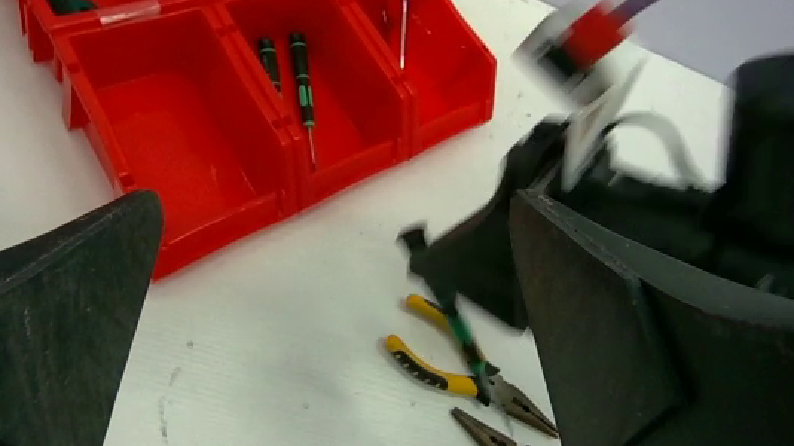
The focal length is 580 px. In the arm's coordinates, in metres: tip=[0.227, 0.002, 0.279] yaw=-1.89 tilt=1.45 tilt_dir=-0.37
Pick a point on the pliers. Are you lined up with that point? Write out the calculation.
Pliers: pixel (506, 396)
Where the gripper would land, going straight down: (175, 378)
Error right in the image ≈ 0.256 m
Error up in the image ≈ 0.000 m
Image right, in the arm's axes = (cos(yaw), sin(yaw)) = (cos(-1.89), sin(-1.89)) = (-0.314, -0.949)
Image up, in the arm's axes = (-sin(yaw), cos(yaw)) = (0.949, -0.314)
Move = error right × image right + error up × image up = 0.256 × (-0.314, -0.949) + 0.000 × (0.949, -0.314) = (-0.080, -0.243) m
New position = tip + move = (0.227, 0.002) + (-0.080, -0.243) = (0.147, -0.241) m
Length of the move = √((-0.080)² + (-0.243)²) = 0.256 m
Lined up (within 0.02 m)? 0.256 ≥ 0.02, so no
